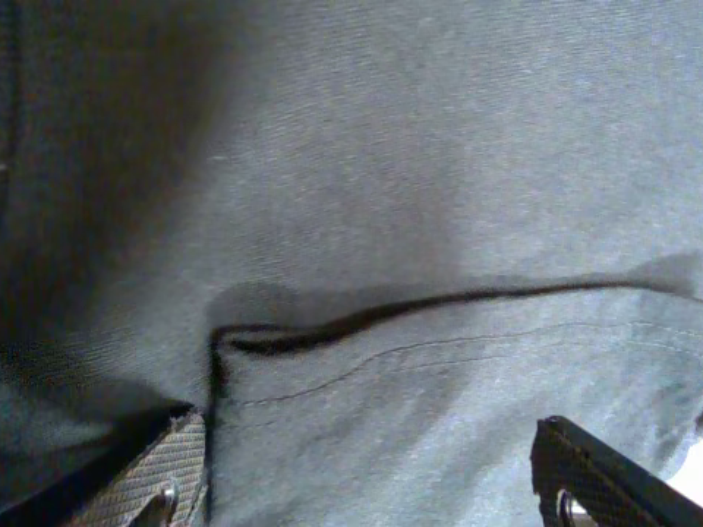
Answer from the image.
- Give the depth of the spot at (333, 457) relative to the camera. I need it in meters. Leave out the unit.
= 0.113
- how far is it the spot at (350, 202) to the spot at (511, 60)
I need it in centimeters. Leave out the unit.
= 4.0
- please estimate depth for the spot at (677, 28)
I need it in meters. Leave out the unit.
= 0.099
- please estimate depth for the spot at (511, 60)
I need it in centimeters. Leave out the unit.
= 8.6
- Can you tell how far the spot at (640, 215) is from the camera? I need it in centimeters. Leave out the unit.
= 12.3
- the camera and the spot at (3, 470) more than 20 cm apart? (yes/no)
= no
